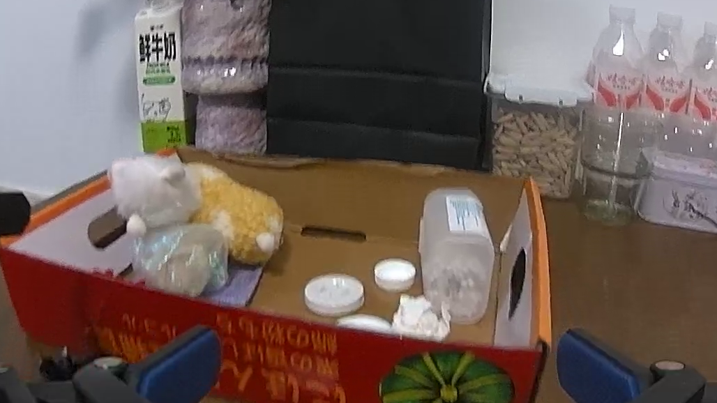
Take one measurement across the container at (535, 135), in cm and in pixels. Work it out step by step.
Physical size ≈ 9.6 cm
Opposite edges: (492, 131), (577, 142)
Apparent size = sqrt((577 - 492)^2 + (142 - 131)^2) = 86 px
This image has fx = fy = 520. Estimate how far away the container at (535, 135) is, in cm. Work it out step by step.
Distance from the camera = focal length * physical size / apparent size = 520 * 9.6 / 86 = 58.0 cm
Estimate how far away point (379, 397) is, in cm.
22.7
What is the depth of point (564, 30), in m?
0.600
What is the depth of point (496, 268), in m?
0.402
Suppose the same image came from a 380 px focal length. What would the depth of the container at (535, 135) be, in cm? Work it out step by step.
Distance from the camera = focal length * physical size / apparent size = 380 * 9.6 / 86 = 42.4 cm
